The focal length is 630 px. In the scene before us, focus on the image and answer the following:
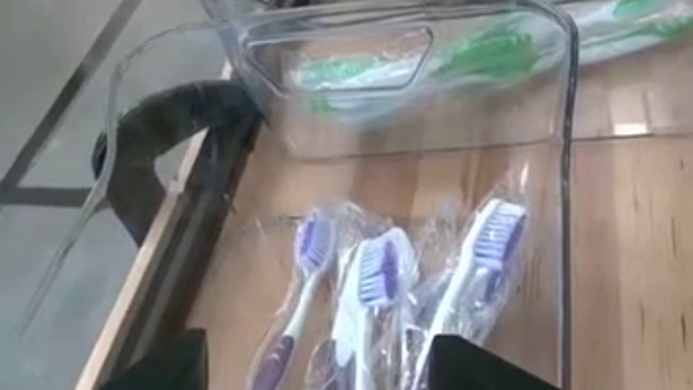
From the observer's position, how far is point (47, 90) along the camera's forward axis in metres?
2.168

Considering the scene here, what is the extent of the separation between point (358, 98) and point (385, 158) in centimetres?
3.5

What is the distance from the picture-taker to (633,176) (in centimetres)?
29.8

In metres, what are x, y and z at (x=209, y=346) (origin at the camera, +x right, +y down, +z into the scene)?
(-0.062, 0.068, 0.275)

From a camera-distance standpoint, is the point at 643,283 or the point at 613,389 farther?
the point at 643,283

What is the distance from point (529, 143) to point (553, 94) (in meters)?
0.034

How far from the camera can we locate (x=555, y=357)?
246mm

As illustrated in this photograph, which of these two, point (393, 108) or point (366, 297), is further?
point (393, 108)

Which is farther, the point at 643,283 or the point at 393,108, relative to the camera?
the point at 393,108

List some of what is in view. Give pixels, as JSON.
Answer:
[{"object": "clear bin", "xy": [524, 160]}]

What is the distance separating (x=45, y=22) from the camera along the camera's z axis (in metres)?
2.530

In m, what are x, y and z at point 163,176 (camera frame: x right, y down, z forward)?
(-0.102, -0.010, 0.343)

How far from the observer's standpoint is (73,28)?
95.84 inches

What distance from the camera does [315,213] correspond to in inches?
12.18

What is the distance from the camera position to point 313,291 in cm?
27.6

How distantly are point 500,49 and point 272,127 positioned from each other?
0.411ft

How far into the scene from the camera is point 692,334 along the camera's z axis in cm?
24.2

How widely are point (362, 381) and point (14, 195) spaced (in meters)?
1.851
